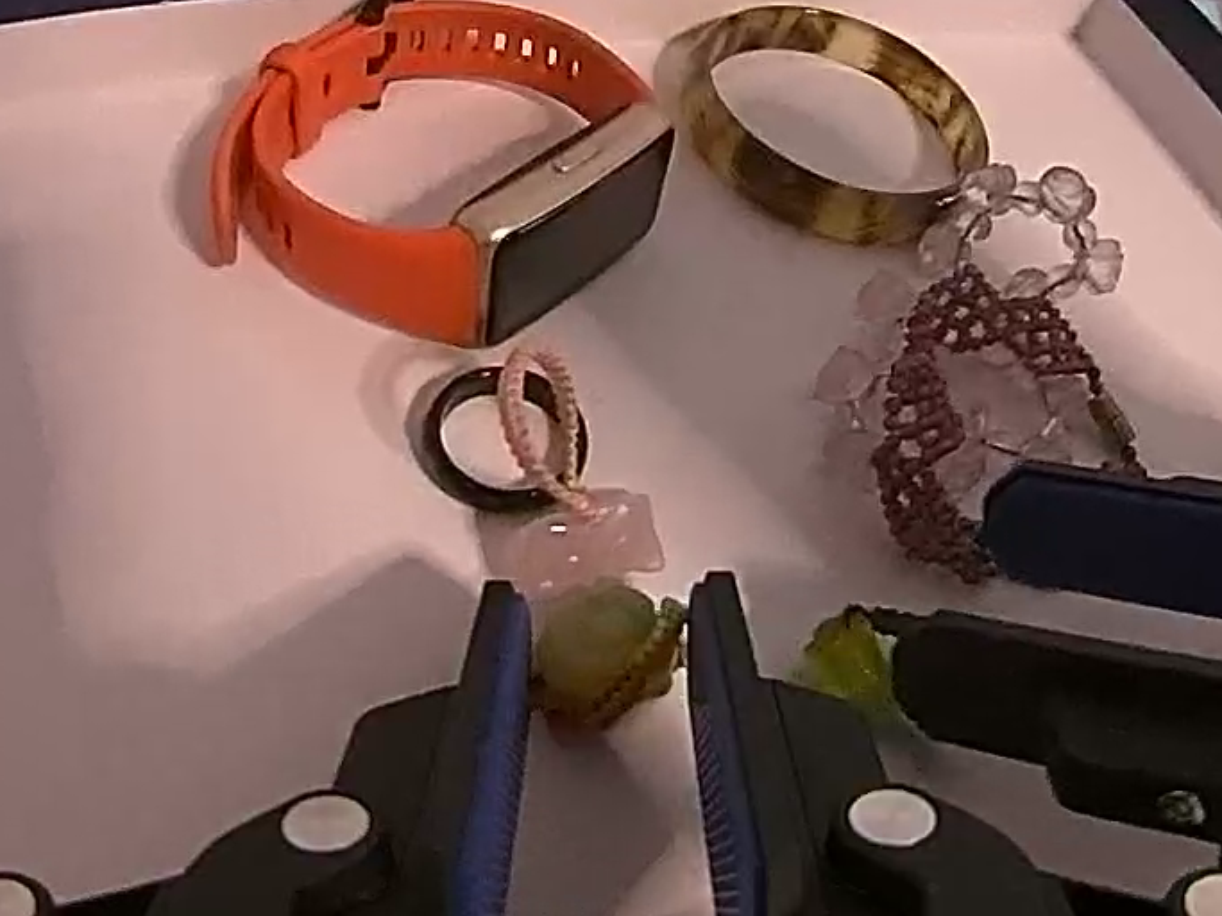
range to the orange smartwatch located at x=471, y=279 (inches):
5.8
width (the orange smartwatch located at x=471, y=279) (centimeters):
6.5
